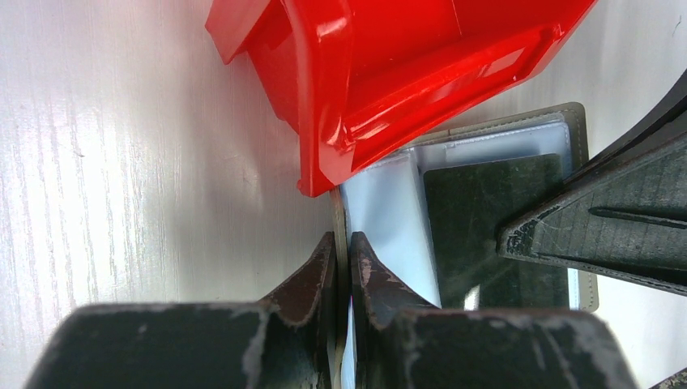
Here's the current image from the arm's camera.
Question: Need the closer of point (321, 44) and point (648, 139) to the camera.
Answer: point (321, 44)

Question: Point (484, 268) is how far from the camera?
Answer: 15.6 cm

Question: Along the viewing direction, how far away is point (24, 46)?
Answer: 10.0 cm

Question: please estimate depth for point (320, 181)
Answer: 10.3 cm

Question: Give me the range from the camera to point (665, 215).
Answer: 12.1 cm

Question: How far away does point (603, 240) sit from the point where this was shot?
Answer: 13.1 cm

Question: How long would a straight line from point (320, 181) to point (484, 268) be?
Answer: 9.5 cm

